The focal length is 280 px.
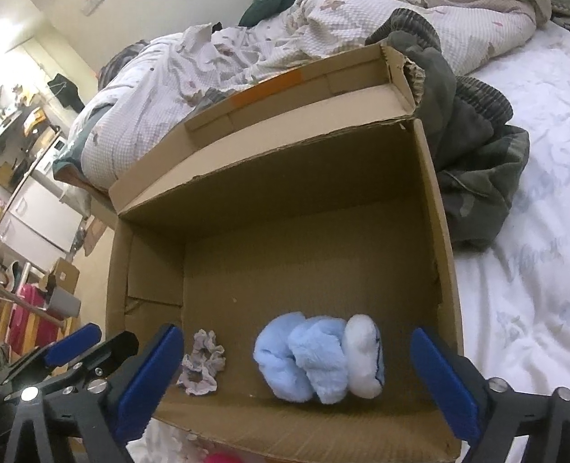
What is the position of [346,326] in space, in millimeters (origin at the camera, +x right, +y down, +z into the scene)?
(41, 64, 177)

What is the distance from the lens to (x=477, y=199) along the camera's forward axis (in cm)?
18.2

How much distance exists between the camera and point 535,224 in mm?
177

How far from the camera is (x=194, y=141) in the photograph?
1.248 ft

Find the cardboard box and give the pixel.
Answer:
(445, 252)

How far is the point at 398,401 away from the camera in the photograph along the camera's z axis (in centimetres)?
16.9

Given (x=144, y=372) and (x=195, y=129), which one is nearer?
(x=144, y=372)

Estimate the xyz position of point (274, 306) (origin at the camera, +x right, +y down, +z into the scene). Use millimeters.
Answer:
(-10, 70, 251)

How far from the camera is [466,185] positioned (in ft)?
0.60

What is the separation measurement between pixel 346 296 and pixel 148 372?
17.7cm

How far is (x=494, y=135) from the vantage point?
0.18m

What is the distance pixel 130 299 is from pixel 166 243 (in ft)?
0.27

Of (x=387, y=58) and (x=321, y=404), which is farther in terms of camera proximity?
(x=387, y=58)

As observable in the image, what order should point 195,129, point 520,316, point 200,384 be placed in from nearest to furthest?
point 520,316 < point 200,384 < point 195,129

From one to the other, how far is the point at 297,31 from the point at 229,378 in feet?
2.18

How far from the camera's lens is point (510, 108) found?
17.5 cm

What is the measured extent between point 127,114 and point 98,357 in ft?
1.75

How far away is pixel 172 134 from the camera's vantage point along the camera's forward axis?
0.35 metres
